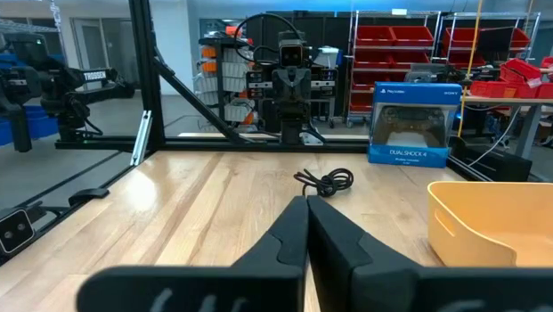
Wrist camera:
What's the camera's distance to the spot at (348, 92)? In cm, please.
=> 435.4 centimeters.
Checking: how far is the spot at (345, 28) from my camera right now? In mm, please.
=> 4197 millimeters.
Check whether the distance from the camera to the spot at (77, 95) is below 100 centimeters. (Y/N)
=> Y.
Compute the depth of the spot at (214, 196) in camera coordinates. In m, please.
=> 0.519 meters.
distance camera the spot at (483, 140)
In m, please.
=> 3.469 meters.
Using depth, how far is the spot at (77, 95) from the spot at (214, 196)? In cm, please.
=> 52.7 centimeters.
